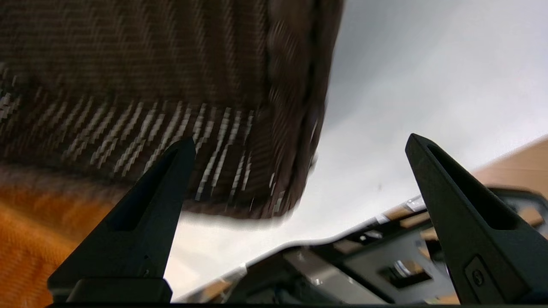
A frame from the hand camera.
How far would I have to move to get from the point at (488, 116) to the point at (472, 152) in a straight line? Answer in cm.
3.7 cm
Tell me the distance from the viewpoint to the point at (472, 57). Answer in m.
0.231 m
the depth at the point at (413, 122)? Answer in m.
0.264 m
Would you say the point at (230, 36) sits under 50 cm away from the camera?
Yes
